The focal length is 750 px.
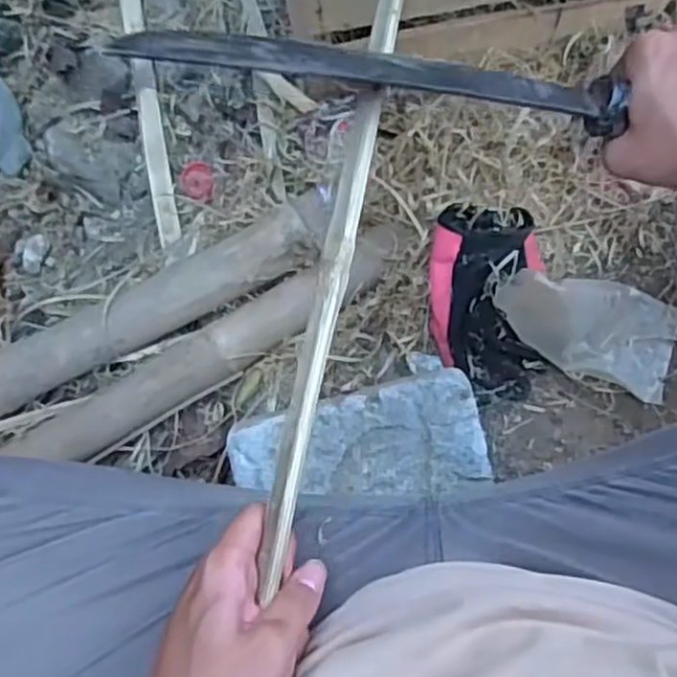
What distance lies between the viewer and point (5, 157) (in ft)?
2.399

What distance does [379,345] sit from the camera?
682 millimetres

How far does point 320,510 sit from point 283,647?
10.7 centimetres

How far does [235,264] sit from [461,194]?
0.670ft

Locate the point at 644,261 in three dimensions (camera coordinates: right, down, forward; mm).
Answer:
(282, -69, 685)

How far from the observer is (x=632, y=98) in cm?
44.0

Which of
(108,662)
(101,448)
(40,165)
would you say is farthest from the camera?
(40,165)

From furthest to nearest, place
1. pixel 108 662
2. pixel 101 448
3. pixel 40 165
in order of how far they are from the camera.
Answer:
1. pixel 40 165
2. pixel 101 448
3. pixel 108 662

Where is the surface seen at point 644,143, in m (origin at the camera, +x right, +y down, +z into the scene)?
(0.179, -0.113, 0.439)

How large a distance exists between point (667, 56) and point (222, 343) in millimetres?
404

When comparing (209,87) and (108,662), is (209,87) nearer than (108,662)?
No

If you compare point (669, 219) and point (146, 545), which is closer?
point (146, 545)

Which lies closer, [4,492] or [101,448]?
[4,492]

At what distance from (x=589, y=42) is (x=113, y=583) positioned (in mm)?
578

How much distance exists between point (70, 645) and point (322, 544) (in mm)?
148

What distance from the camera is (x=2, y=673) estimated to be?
40.0 cm

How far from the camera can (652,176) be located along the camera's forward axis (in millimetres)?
442

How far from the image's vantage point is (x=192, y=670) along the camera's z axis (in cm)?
32.6

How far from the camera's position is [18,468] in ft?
1.445

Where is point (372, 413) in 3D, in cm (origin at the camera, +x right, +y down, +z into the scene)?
(2.7, 5.8, 56.8)

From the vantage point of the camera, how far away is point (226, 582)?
352mm

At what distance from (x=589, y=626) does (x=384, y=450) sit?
0.256 metres

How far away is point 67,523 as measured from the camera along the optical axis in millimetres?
416
